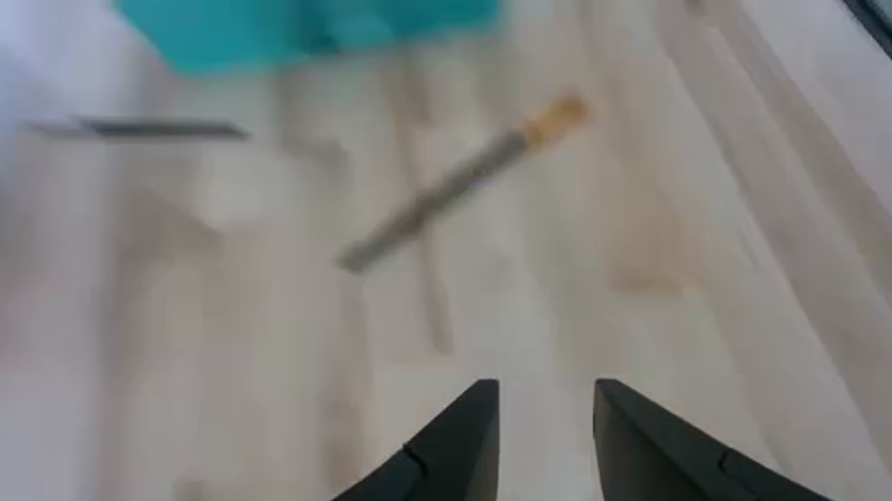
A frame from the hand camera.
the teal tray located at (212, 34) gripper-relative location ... left 20 cm, up 10 cm, forward 29 cm
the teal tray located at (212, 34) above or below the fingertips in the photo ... above
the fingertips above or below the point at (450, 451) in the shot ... above
